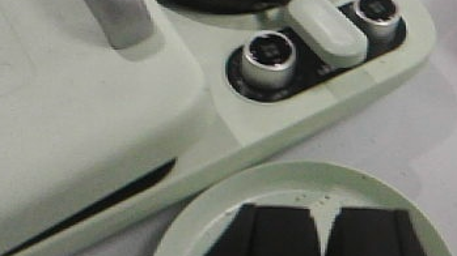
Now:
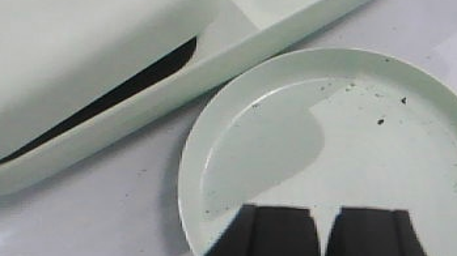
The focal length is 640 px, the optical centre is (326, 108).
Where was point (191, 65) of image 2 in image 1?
[171, 180]
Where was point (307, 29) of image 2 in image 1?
[288, 142]
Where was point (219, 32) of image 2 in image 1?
[201, 145]
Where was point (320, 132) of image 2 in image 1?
hidden
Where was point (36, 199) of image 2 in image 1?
out of view
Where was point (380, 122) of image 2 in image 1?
hidden
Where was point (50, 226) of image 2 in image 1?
out of view
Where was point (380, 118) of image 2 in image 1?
hidden
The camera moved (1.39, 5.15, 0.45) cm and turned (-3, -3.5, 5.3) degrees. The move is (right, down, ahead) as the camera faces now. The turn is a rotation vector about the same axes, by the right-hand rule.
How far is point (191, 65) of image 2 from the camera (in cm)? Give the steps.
Same point in image 1: (171, 180)
Lens distortion: small
With the camera's turn undone = (171, 180) rotated by (3, 3.5, -5.3) degrees = (218, 158)
Disparity in y = 158 - 65 = 93 px
Pixels from centre = 158 - 108 = 50 px
Depth = (focal length · move down - pixels from centre · move ahead) / disparity = (640 · 5.15 - 50 · 0.45) / 93 = (3296 - 22.5) / 93 = 3273.5 / 93 = 35.2 cm
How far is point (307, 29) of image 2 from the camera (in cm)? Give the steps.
Same point in image 1: (288, 142)
Lens distortion: small
With the camera's turn undone = (288, 142) rotated by (3, 3.5, -5.3) degrees = (329, 110)
Disparity in y = 110 - 29 = 81 px
Pixels from centre = 110 - 108 = 2 px
Depth = (focal length · move down - pixels from centre · move ahead) / disparity = (640 · 5.15 - 2 · 0.45) / 81 = (3296 - 0.9) / 81 = 3295.1 / 81 = 40.7 cm
